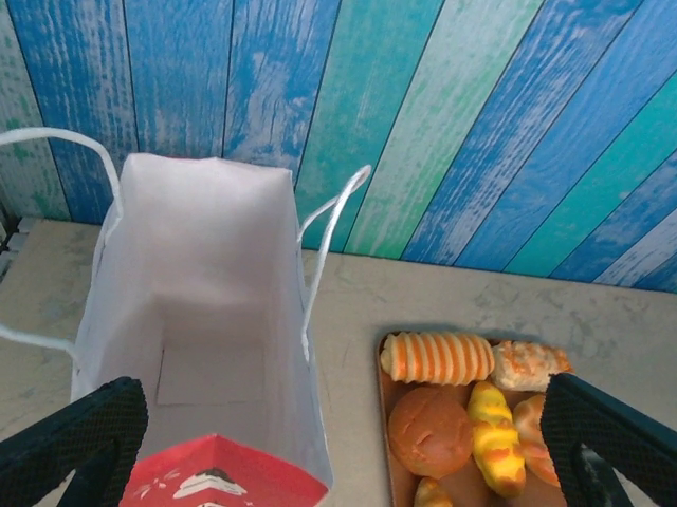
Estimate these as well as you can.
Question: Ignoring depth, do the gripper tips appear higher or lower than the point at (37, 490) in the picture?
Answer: higher

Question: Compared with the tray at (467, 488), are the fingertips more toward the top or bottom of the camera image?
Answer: top

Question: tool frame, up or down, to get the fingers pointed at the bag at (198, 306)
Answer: down

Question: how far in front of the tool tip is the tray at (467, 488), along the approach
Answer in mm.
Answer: 212

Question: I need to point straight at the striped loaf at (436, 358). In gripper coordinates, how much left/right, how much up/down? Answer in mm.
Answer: right by 113; down by 263

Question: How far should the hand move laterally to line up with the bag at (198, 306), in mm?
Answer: left by 146

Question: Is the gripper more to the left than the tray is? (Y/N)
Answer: Y

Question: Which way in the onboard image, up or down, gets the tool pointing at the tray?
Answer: down

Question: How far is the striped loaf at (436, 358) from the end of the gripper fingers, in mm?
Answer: 425

